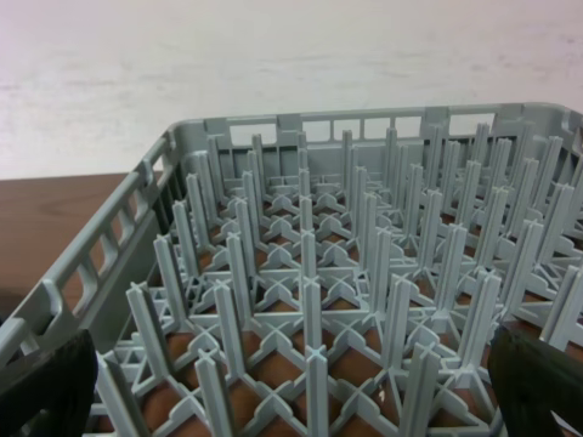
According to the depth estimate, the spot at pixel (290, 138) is 0.509 m from the camera.
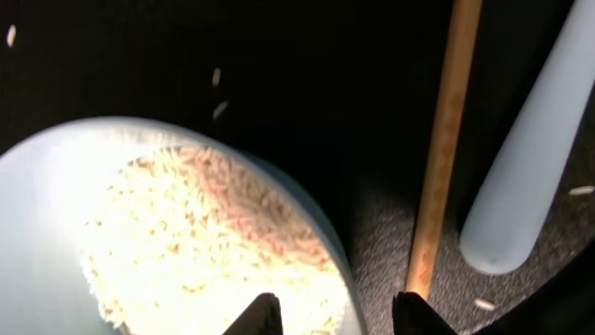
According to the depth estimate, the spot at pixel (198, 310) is 0.138 m from the camera.
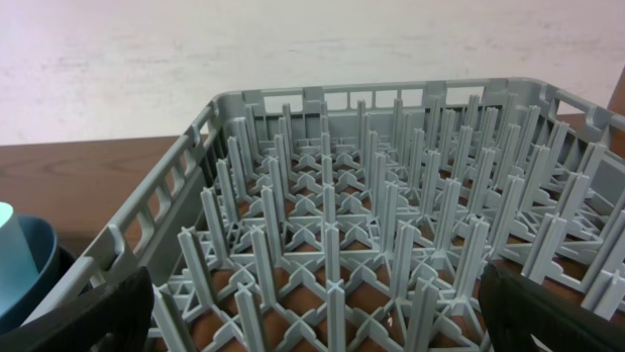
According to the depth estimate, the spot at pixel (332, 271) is 0.260 m from the camera.
